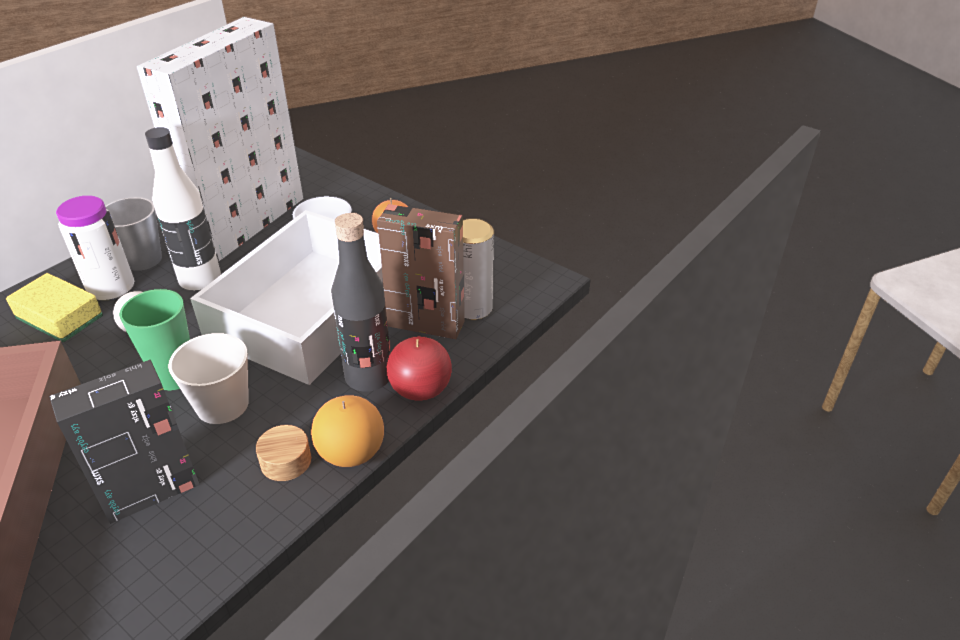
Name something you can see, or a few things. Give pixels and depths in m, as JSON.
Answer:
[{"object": "box", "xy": [125, 440], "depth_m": 0.771}, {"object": "cup", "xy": [137, 234], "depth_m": 1.110}]

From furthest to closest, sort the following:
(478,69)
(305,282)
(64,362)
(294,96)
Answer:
(478,69), (294,96), (305,282), (64,362)

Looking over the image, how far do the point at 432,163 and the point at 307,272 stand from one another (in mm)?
2227

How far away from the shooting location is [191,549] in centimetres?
79.8

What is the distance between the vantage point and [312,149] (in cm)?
338.6

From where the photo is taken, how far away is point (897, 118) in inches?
141.94

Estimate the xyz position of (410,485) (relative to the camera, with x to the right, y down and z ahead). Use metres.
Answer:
(-0.180, 0.428, 2.029)

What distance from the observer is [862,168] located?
3.260 m

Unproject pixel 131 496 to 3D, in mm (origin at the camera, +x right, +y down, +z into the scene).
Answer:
(-362, 183, 815)

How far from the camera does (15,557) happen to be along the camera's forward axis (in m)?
0.756

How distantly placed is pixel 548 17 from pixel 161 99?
324.5 centimetres

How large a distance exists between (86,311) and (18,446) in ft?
0.945

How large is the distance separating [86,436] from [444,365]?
0.382 metres

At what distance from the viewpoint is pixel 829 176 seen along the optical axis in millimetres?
3211

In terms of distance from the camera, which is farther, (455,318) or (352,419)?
(455,318)

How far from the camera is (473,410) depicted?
2228 millimetres

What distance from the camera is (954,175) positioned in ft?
10.552
